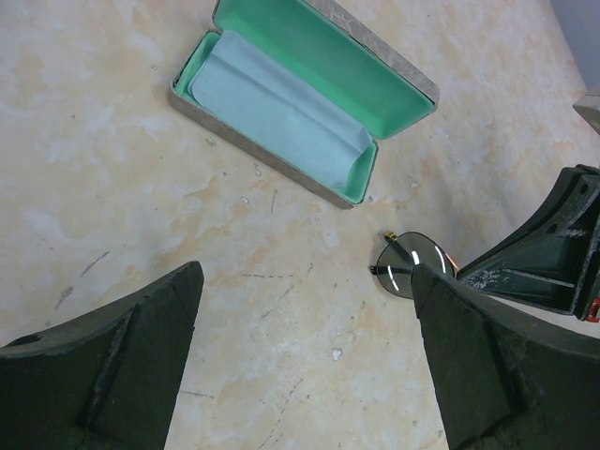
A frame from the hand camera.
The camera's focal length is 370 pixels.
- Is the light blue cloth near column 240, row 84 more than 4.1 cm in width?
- yes
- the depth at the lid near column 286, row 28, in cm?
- 24.0 cm
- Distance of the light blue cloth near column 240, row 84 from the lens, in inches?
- 10.5 in
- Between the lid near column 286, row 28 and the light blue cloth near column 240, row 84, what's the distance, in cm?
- 5.2 cm
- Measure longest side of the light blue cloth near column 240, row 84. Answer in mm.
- 136 mm
